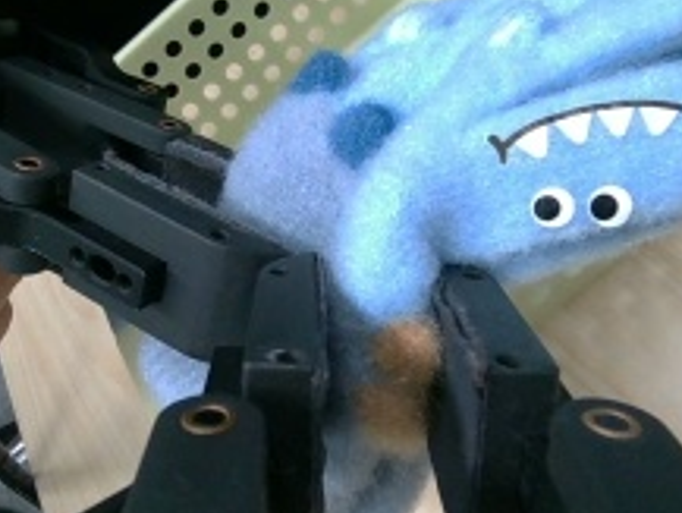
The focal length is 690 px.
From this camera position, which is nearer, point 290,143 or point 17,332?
point 290,143

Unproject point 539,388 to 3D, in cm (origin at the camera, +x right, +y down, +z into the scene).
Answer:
(2.0, 1.3, 6.9)

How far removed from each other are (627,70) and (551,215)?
40 mm

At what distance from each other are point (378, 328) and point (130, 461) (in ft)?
0.851

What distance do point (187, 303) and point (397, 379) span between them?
0.042 metres

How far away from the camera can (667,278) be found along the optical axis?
0.244m

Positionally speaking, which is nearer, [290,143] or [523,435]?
[523,435]

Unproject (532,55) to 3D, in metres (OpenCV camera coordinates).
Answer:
(0.026, -0.027, 0.093)

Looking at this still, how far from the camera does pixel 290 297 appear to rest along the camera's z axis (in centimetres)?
8.4

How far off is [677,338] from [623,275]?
0.029 metres

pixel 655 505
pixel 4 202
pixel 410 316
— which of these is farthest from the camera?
pixel 4 202

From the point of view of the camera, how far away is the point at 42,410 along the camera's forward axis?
351 millimetres

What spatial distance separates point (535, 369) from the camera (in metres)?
0.069

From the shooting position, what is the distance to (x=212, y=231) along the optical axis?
10.9 cm

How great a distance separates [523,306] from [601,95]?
135 mm

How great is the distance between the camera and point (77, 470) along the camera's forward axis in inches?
12.66

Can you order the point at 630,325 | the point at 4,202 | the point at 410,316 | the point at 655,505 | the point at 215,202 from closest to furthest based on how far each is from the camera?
the point at 655,505, the point at 410,316, the point at 4,202, the point at 215,202, the point at 630,325

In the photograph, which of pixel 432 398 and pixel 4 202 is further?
pixel 4 202

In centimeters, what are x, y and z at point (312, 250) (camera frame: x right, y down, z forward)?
(-0.5, -0.1, 12.4)

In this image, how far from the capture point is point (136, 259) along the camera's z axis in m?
0.114

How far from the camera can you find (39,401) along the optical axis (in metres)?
0.355

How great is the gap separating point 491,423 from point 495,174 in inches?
1.32

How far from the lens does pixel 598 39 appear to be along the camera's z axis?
114mm
